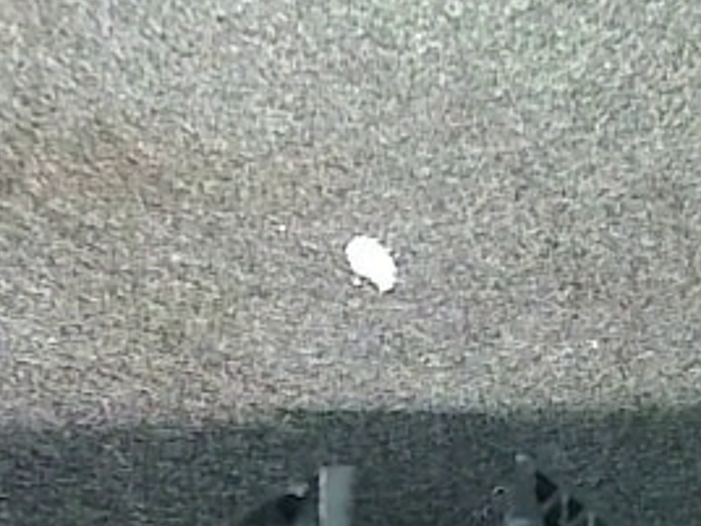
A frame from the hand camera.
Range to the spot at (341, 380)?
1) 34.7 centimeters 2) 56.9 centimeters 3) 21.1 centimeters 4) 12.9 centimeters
3)
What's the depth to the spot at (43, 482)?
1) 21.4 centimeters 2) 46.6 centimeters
1)
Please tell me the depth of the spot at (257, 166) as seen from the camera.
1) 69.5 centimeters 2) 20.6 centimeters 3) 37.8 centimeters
2)
